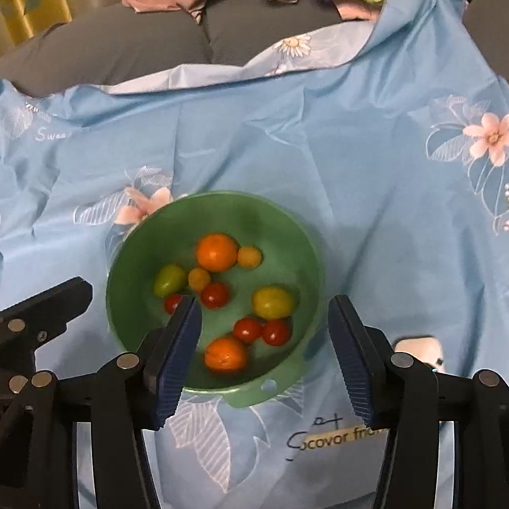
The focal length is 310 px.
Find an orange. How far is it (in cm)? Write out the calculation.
Location: (217, 250)
Opposite edges: (196, 253), (237, 253)
Apparent size = 237 - 196 = 41 px
Actual size ≈ 4.7 cm
Depth = focal length × actual size / apparent size = 310 × 4.7 / 41 = 35.5 cm
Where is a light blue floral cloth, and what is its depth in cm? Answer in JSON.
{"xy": [398, 149], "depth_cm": 47.4}
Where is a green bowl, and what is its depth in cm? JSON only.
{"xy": [167, 237], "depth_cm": 33.7}
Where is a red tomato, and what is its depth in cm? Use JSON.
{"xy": [248, 329], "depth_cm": 29.1}
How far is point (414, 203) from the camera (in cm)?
40.8
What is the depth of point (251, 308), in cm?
32.7
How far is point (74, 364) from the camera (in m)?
0.29
